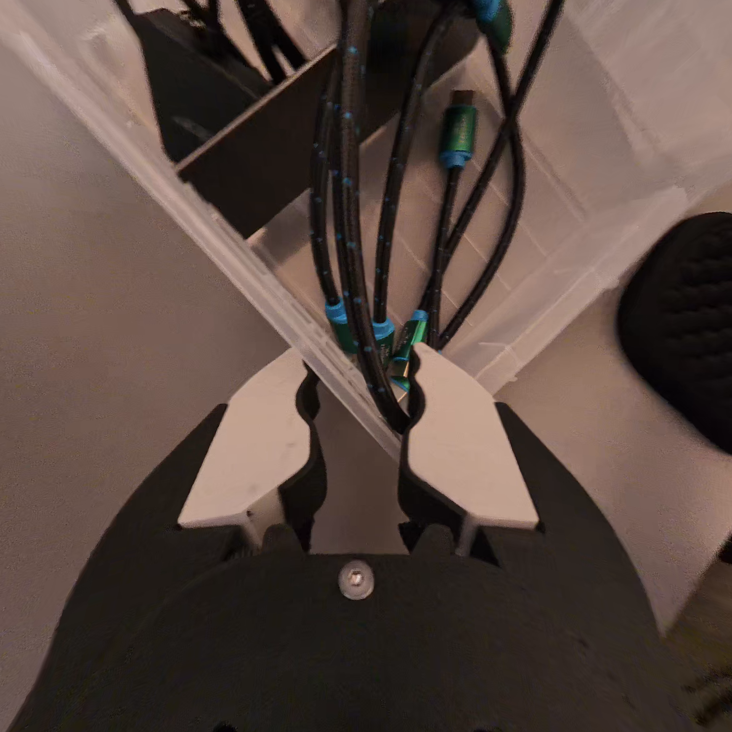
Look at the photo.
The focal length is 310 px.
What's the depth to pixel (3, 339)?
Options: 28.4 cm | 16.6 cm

16.6 cm

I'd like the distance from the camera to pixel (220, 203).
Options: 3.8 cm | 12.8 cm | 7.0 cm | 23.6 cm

12.8 cm

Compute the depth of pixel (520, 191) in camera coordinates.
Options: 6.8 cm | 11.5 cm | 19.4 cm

19.4 cm

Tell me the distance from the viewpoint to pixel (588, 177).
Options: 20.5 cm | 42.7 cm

20.5 cm

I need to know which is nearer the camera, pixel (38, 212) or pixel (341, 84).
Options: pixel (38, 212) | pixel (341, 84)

pixel (341, 84)

